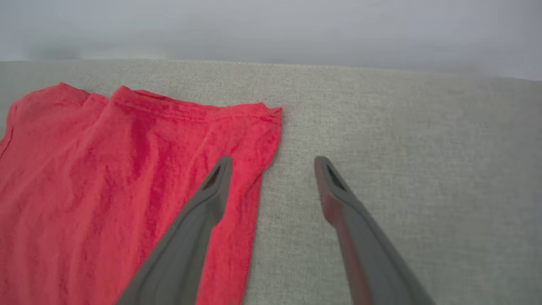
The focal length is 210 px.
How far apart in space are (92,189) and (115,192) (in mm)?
24

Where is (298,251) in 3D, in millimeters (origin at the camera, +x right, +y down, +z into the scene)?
(23, 81, 163)

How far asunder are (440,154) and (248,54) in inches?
13.70

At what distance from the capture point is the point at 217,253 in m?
0.167

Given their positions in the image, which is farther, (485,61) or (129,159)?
(485,61)

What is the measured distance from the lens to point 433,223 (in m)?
0.163

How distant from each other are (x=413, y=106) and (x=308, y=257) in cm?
17.7

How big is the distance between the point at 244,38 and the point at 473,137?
350 mm

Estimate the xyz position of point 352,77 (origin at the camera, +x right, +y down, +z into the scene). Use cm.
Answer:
(9.0, -8.0, 22.3)

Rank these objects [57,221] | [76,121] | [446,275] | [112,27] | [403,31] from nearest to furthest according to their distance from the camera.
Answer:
[446,275] → [57,221] → [76,121] → [403,31] → [112,27]

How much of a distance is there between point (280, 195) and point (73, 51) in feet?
1.972

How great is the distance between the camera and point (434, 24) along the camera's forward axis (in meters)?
0.287

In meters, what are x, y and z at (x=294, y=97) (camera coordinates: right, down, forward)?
(0.027, -0.056, 0.217)

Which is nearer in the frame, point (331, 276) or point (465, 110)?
point (331, 276)

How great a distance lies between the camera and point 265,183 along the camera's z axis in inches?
7.25

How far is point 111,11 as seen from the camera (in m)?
0.340

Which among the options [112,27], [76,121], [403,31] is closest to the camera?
[76,121]

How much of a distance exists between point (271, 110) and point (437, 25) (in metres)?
0.293

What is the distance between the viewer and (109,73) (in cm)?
26.0

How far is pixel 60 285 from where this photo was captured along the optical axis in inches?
6.54

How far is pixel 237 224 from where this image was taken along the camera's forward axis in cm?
17.3

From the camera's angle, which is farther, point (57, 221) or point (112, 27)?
point (112, 27)

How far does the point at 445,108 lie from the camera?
0.200 m
